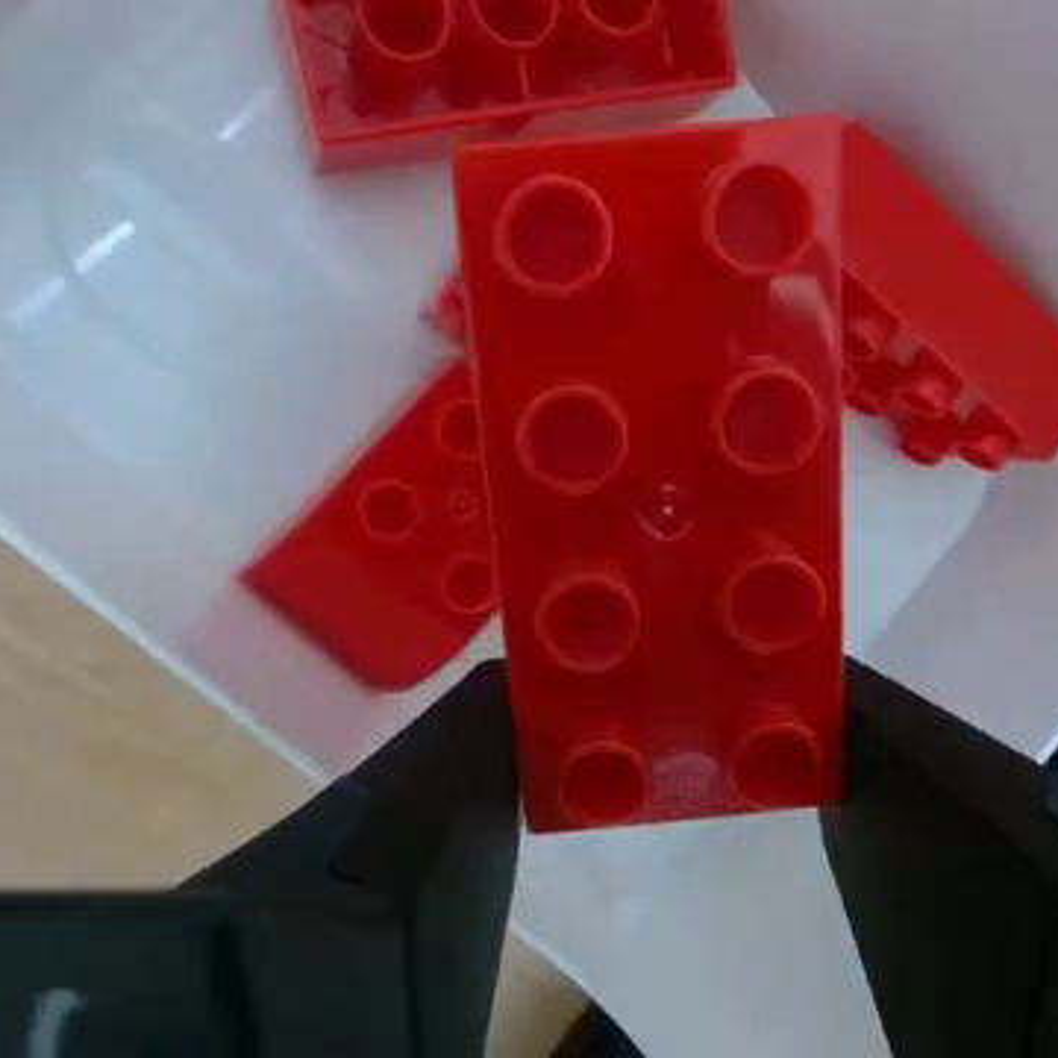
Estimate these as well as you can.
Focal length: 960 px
Operator: The red block seen at (648, 239) — real length, in cm? Write numbers in words.
Robot: Six centimetres.
Operator: What is the depth value of the red block seen at (648, 239), in cm? Write numbers in words.
Robot: Eight centimetres.
Operator: Grasp planning: width of the red block seen at (648, 239), in cm? Write numbers in words.
Robot: Three centimetres.
